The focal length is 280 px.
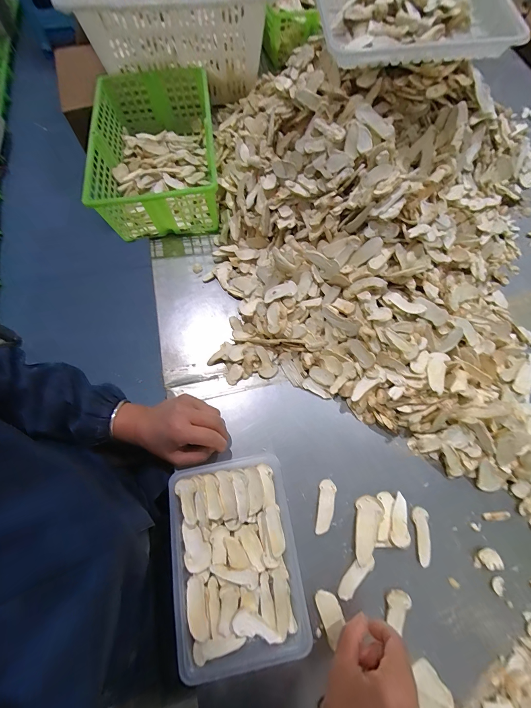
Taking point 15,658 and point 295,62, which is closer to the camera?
point 15,658

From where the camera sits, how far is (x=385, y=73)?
42.3 cm

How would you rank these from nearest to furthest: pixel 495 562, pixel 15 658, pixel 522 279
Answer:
pixel 15 658 < pixel 495 562 < pixel 522 279

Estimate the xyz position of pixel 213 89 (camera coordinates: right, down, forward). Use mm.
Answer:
(-125, -643, 671)

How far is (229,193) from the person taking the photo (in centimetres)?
51.9

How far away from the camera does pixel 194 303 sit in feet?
1.606

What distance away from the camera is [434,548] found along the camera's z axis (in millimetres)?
366

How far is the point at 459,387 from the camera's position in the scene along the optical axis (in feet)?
1.254

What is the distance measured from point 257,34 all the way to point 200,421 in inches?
32.74

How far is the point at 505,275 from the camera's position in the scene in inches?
20.89

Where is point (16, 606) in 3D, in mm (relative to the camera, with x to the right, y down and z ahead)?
(-163, 165, 181)

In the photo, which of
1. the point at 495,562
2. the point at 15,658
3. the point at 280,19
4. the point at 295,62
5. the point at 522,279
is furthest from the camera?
the point at 280,19

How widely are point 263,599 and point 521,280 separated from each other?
0.688m

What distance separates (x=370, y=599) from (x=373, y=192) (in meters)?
0.536

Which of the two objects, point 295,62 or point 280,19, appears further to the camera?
point 280,19

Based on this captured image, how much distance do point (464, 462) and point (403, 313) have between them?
8.92 inches

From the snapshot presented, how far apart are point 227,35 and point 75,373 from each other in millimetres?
757

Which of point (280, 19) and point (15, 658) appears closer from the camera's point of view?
point (15, 658)

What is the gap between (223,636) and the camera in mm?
314

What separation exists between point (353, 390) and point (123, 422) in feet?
1.081

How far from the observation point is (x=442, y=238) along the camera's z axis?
46.1 centimetres

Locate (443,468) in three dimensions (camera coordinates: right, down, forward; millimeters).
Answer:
(256, 164, 398)

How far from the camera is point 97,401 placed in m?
0.368
